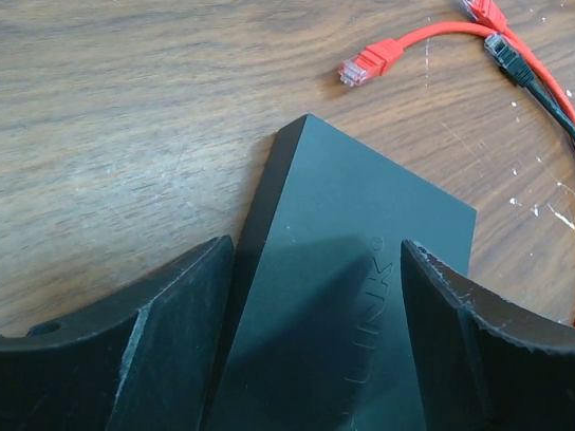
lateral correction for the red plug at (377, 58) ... Right.
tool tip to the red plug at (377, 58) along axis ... 9 centimeters.
